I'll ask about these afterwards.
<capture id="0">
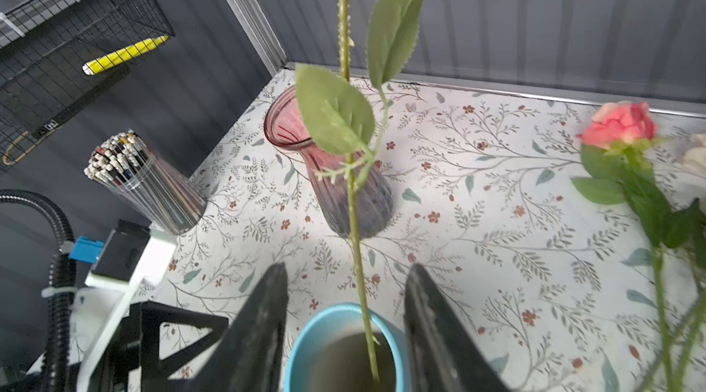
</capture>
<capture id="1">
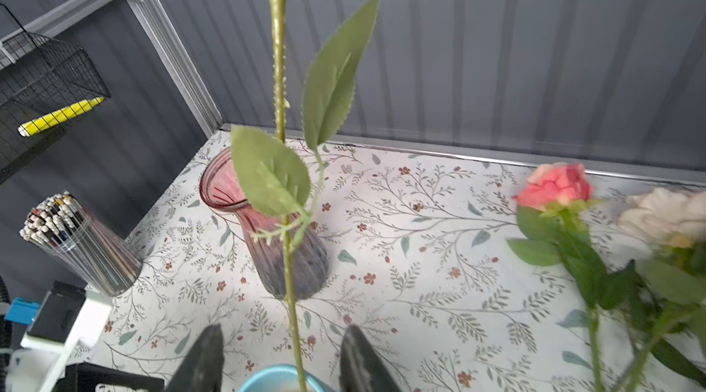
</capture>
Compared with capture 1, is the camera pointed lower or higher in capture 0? lower
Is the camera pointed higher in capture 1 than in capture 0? yes
